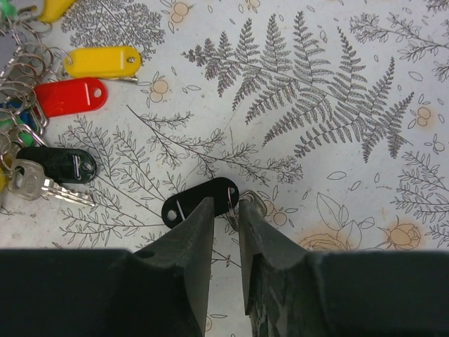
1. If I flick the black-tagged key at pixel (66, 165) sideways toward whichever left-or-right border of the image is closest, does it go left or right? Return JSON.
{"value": "left"}
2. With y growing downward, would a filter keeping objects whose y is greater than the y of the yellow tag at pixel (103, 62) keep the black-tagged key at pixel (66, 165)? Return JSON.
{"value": "yes"}
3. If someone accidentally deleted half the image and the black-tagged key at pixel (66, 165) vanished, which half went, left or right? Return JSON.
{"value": "left"}
